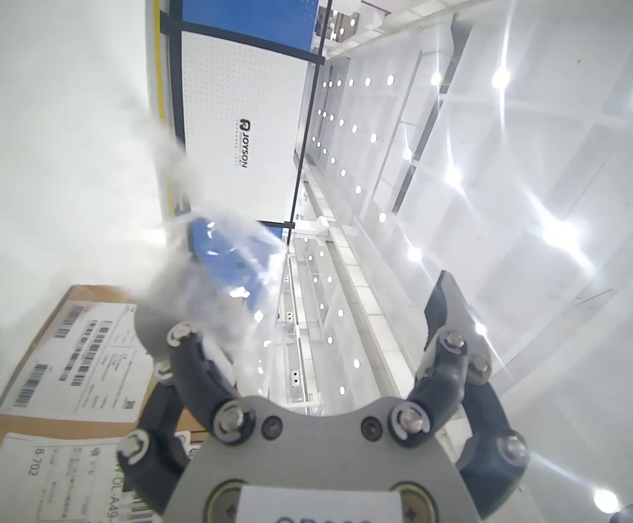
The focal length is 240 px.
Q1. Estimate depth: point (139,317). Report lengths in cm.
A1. I'd estimate 8.0 cm.

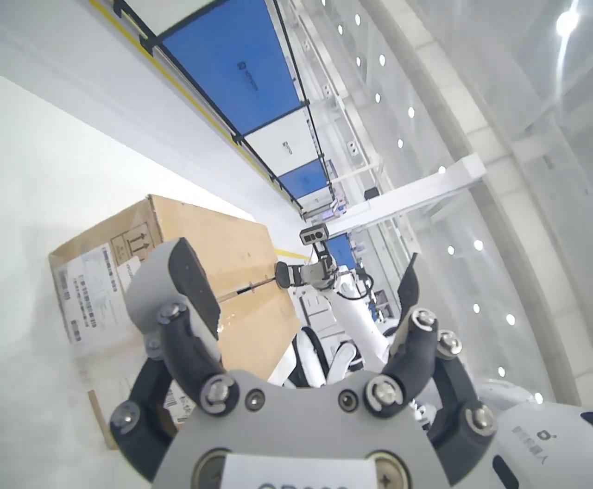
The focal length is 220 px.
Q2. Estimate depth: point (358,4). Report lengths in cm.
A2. I'd estimate 493.9 cm.

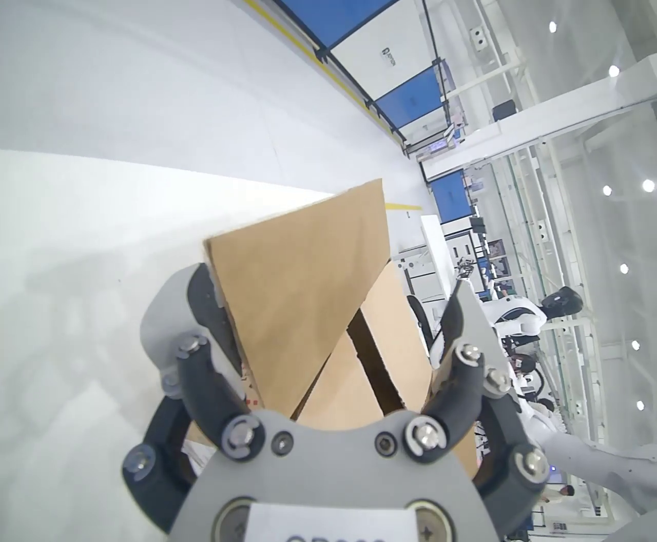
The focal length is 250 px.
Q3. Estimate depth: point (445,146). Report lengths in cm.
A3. I'd estimate 519.0 cm.

